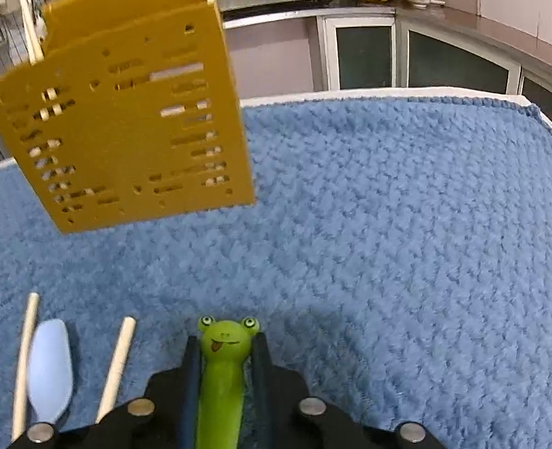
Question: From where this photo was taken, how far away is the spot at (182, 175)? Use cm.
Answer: around 20.1 cm

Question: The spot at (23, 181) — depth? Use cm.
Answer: around 29.3 cm

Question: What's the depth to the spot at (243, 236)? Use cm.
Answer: around 19.8 cm

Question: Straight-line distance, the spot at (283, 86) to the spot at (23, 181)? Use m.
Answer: around 1.010 m

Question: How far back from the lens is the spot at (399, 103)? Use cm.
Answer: around 30.8 cm

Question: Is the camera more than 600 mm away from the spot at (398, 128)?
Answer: no

